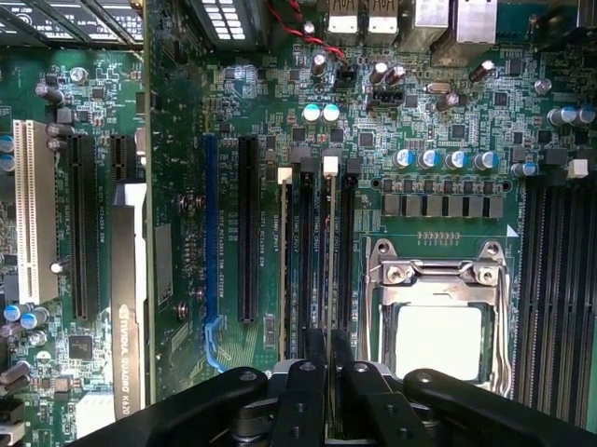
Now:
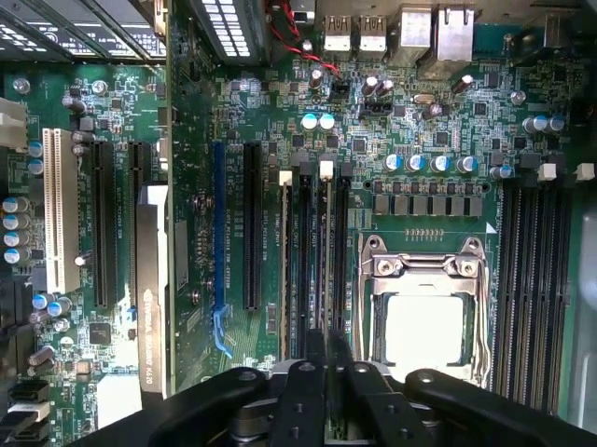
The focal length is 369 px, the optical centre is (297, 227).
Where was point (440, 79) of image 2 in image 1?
[457, 66]
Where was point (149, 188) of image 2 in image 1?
[127, 187]
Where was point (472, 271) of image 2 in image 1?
[492, 279]
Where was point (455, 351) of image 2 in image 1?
[473, 368]
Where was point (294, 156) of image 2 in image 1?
[294, 152]
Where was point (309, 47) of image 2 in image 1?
[311, 29]
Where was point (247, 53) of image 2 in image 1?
[242, 36]
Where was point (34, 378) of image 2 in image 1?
[6, 397]
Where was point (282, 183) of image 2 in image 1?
[281, 182]
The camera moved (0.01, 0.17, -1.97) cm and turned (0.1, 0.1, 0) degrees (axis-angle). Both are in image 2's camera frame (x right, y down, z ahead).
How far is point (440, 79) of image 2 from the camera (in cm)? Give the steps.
Same point in image 1: (457, 66)
Lens distortion: small
Without the rotation = (457, 66) rotated by (-0.1, -0.1, 0) degrees = (456, 67)
Shift in x = 456 - 440 = 16 px
Pixels from centre = 456 - 297 = 159 px
Depth = (focal length * move right - pixels from centre * move ahead) / shift = (369 * 0.01 - 159 * (-1.97)) / 16 = (3.69 - (-313.23)) / 16 = 316.92 / 16 = 19.8 cm
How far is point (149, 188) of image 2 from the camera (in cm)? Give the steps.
Same point in image 1: (127, 187)
Lens distortion: small
Without the rotation = (127, 187) rotated by (-0.1, -0.1, 0) degrees = (126, 188)
Shift in x = 126 - 149 = -23 px
Pixels from centre = 126 - 297 = -171 px
Depth = (focal length * move right - pixels from centre * move ahead) / shift = (369 * 0.01 - (-171) * (-1.97)) / (-23) = (3.69 - 336.87) / (-23) = -333.18 / (-23) = 14.5 cm
